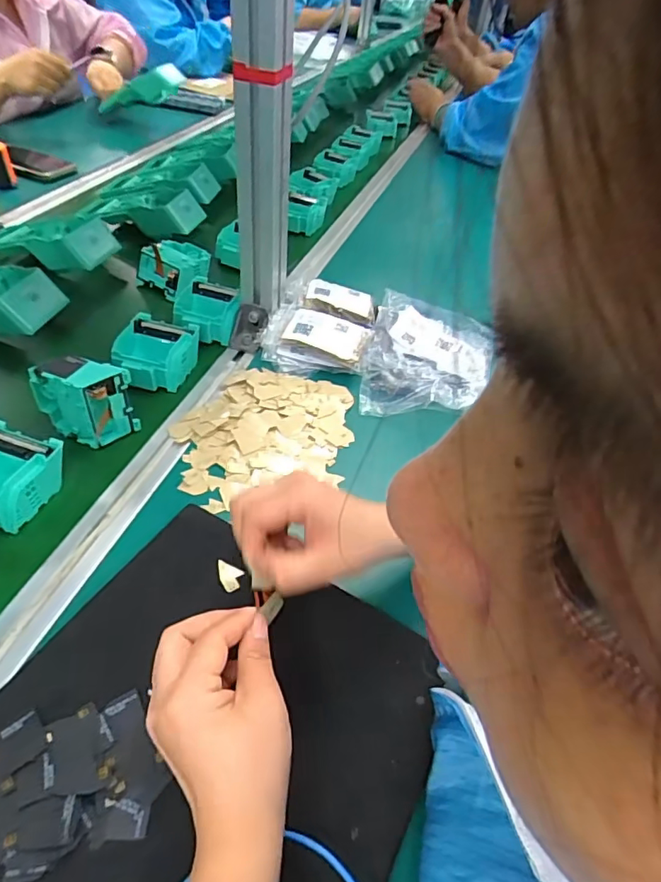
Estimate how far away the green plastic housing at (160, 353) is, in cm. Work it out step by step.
Edge pixels: (114, 341), (194, 369)
True size: about 9.2 cm
Apparent size = sqrt((194 - 114)^2 + (369 - 341)^2) = 85 px
Focal length: about 510 px
Depth = focal length * true size / apparent size = 510 * 9.2 / 85 = 55.2 cm
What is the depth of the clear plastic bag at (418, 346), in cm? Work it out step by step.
Edge pixels: (362, 355), (493, 354)
True size: about 15.4 cm
Apparent size = sqrt((493 - 362)^2 + (355 - 354)^2) = 131 px
Depth = focal length * true size / apparent size = 510 * 15.4 / 131 = 60.0 cm
